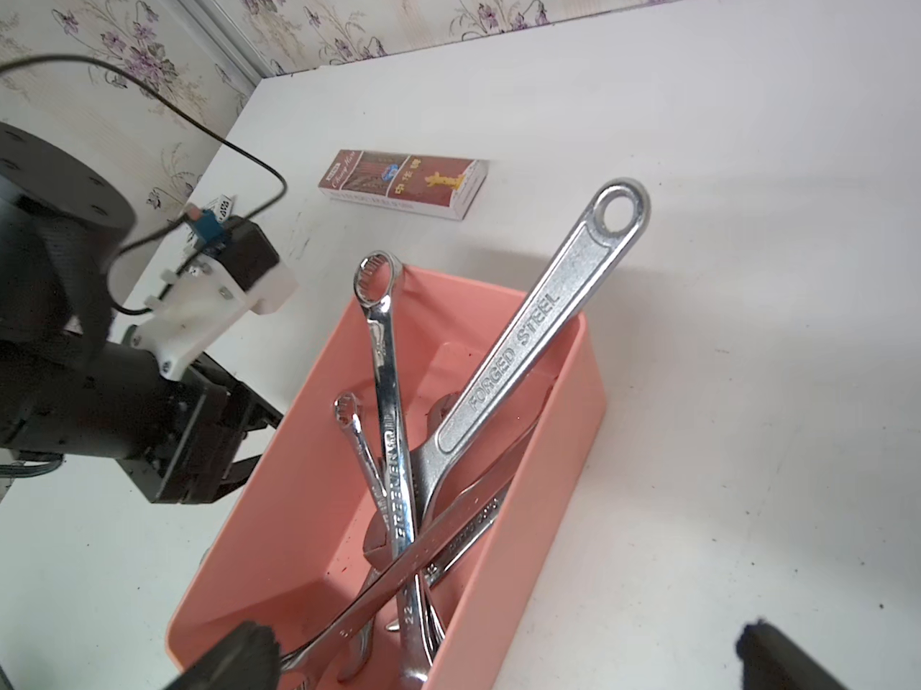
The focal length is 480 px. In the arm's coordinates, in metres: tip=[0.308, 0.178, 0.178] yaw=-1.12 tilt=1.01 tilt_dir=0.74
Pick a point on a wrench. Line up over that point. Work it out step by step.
Wrench: at (310, 659)
Spot straight below the gripper: (642, 649)
Gap right in the picture ≈ -0.167 m
Gap up in the picture ≈ -0.006 m
Picture right, in the arm's axes = (cos(yaw), sin(yaw)) = (cos(-1.12), sin(-1.12)) = (0.436, -0.900)
Picture up, in the arm's axes = (-sin(yaw), cos(yaw)) = (0.900, 0.436)
Move = gap right * picture right + gap up * picture up = -0.167 * (0.436, -0.900) + (-0.006) * (0.900, 0.436) = (-0.078, 0.148) m
Goal = tip + move = (0.308, 0.178) + (-0.078, 0.148) = (0.230, 0.326) m
Distance to move = sqrt((-0.078)^2 + 0.148^2) = 0.167 m
Lined up already (within 0.02 m)? 0.167 >= 0.02, so no
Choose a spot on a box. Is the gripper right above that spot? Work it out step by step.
Box: at (415, 183)
Spot straight below the gripper: (642, 649)
Gap right in the picture ≈ -0.149 m
Gap up in the picture ≈ 0.346 m
Picture right, in the arm's axes = (cos(yaw), sin(yaw)) = (cos(-1.12), sin(-1.12)) = (0.436, -0.900)
Picture up, in the arm's axes = (-sin(yaw), cos(yaw)) = (0.900, 0.436)
Move = gap right * picture right + gap up * picture up = -0.149 * (0.436, -0.900) + 0.346 * (0.900, 0.436) = (0.246, 0.285) m
Goal = tip + move = (0.308, 0.178) + (0.246, 0.285) = (0.554, 0.463) m
Distance to move = sqrt(0.246^2 + 0.285^2) = 0.376 m
Lined up (within 0.02 m)? 0.376 >= 0.02, so no
